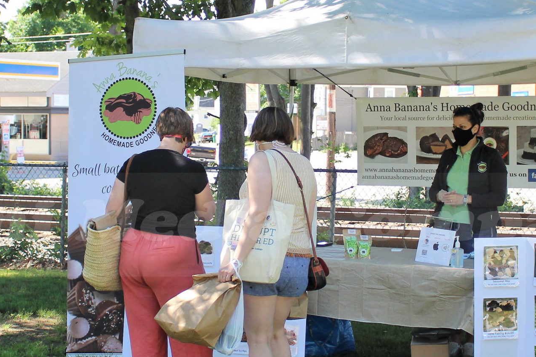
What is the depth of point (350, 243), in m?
6.219
